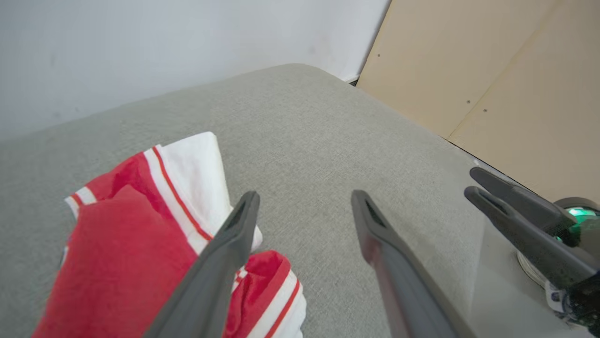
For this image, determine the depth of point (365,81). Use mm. Around 1293 mm.
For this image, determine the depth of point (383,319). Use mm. Around 173 mm.
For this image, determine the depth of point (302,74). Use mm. Around 498 mm.
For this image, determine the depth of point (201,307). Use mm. Around 56 mm.
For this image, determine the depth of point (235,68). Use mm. Around 608 mm.
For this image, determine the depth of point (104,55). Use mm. Around 372 mm.
